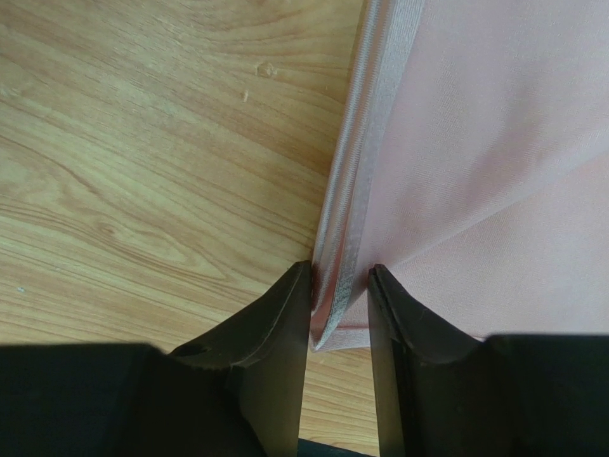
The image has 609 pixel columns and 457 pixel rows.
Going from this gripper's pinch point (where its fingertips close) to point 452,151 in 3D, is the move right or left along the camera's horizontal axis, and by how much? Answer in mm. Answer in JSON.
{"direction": "right", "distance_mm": 38}

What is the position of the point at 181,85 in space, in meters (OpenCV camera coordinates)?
(-0.037, -0.043, 0.126)

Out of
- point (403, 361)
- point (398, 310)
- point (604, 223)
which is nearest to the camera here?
point (403, 361)

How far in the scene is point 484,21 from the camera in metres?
0.119

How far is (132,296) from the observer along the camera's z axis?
0.519ft

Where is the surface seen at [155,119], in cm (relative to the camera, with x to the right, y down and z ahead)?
(-4.6, -3.4, 13.0)

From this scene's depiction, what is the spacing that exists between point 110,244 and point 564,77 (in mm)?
164

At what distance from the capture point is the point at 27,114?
0.129 m

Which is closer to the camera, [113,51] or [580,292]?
[113,51]

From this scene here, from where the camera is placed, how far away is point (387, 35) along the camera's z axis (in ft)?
0.390

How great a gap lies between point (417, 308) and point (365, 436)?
0.128 m

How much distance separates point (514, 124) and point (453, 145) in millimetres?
22

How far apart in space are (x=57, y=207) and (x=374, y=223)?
0.107 meters

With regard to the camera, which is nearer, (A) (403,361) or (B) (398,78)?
(A) (403,361)

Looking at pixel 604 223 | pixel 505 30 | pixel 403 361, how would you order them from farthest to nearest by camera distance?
pixel 604 223
pixel 505 30
pixel 403 361

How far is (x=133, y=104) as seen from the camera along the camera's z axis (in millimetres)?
128

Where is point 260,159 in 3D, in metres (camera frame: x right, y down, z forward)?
(-0.014, -0.023, 0.136)

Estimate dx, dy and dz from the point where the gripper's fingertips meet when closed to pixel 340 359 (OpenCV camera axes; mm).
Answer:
(3, 40, 26)

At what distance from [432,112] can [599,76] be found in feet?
0.187

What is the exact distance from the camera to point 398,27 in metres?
0.118

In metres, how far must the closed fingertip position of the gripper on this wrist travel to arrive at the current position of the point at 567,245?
0.093

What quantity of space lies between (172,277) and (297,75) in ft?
0.278

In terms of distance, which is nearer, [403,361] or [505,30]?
[403,361]

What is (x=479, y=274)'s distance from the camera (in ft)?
0.521

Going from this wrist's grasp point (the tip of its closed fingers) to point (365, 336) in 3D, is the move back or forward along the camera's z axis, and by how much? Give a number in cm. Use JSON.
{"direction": "forward", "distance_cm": 1.9}

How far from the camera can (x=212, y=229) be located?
0.147m

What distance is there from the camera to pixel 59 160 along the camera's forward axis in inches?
5.33
